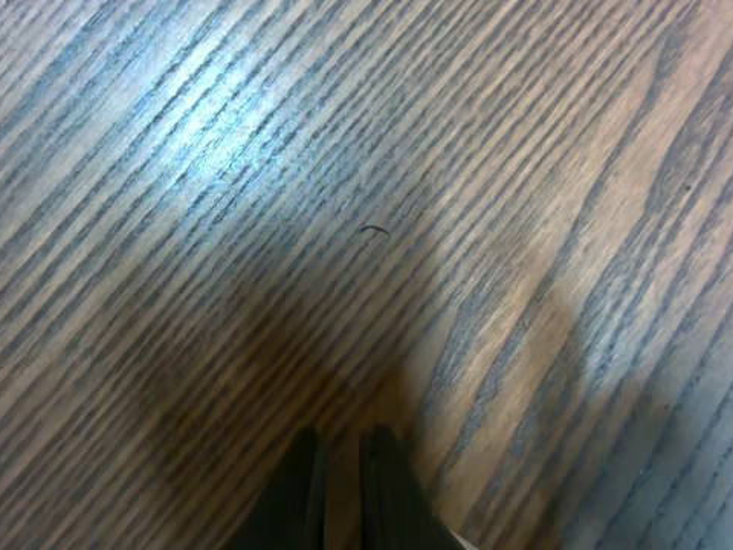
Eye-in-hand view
> Find the distance between the spot at (406,269) and the camera. Roughly is fine. Don't use digits.
ten centimetres
> How far is the spot at (406,269) from the spot at (12,408)? Roughly is fine. Don't use digits.
eight centimetres
> what is distance of the spot at (100,329) to the camera
Roughly is fine. Don't use digits.
nine centimetres
> Work out how far the spot at (12,408) is from the camera's viewpoint. Roughly is fine. Don't use digits.
nine centimetres
> Please tell me the depth of the spot at (530,112) as seen from the camera. Roughly is fine. Don't use digits.
eleven centimetres
